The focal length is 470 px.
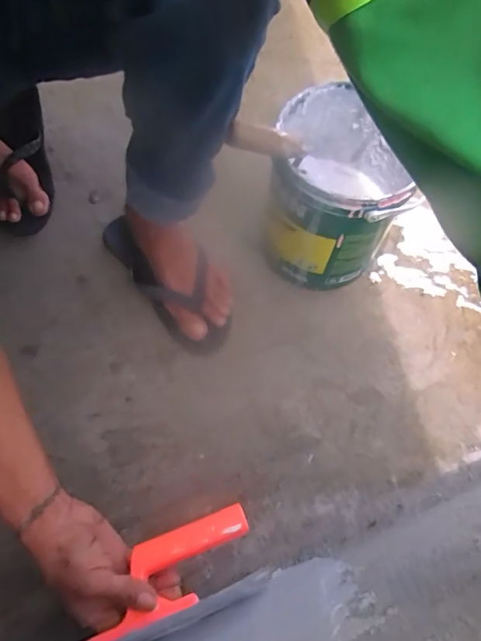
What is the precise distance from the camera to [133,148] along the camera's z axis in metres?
0.45

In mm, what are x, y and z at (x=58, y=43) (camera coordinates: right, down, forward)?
(-177, -270, 455)

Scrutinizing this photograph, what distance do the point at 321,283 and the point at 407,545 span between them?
335 mm

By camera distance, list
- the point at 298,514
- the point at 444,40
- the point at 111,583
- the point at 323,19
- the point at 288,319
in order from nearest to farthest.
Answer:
the point at 444,40 → the point at 323,19 → the point at 111,583 → the point at 298,514 → the point at 288,319

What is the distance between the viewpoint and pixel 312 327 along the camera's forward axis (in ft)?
2.10

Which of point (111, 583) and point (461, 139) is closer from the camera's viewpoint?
point (461, 139)

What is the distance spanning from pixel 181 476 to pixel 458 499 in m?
0.32

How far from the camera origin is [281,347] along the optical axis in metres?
0.63

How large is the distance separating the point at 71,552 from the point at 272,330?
0.35 m

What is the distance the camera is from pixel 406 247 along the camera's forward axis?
2.311 feet

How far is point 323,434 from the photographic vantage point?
0.58 m

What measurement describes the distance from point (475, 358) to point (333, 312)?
0.658 ft

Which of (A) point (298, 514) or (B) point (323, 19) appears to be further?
(A) point (298, 514)

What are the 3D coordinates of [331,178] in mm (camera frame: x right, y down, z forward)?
(126, -196, 645)

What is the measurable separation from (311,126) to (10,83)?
0.35m

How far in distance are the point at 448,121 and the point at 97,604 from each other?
0.46 meters

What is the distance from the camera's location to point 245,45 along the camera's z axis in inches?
11.87

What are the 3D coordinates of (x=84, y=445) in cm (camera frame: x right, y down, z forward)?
(-19.2, 15.5, 57.7)

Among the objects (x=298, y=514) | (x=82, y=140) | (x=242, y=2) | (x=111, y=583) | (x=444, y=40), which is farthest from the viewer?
(x=82, y=140)

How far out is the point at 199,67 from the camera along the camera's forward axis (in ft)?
1.01

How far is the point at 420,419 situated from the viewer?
1.960 ft

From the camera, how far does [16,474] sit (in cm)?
38.8

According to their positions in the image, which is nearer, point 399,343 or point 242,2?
point 242,2
